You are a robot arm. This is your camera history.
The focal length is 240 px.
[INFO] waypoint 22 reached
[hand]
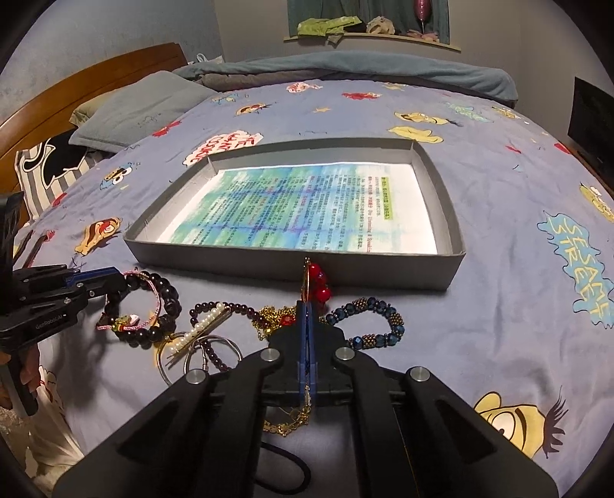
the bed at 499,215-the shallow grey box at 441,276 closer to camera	the shallow grey box
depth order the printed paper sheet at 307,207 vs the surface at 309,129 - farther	the surface at 309,129
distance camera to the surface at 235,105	69 cm
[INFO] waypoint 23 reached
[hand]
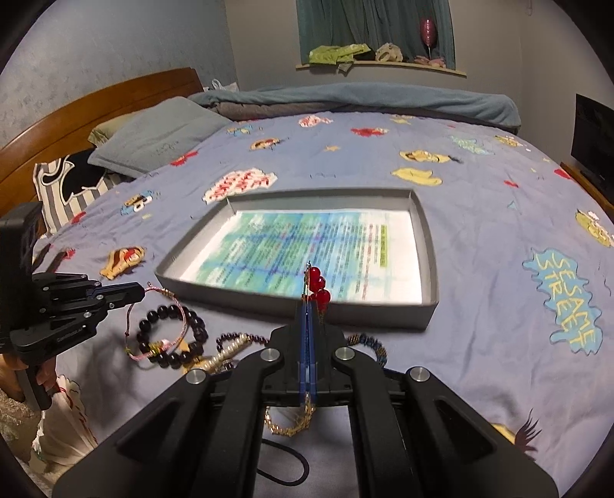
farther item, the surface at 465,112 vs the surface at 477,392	the surface at 465,112
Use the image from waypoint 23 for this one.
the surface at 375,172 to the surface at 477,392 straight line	40 cm
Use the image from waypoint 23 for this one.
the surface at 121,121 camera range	78 cm
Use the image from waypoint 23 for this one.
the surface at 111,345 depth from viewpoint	20 cm
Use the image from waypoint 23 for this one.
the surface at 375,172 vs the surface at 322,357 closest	the surface at 322,357
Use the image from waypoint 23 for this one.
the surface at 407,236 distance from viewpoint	26 cm
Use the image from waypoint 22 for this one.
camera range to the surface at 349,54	81 cm
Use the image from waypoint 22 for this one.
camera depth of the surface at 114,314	16 cm
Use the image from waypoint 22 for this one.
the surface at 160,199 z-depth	24 cm
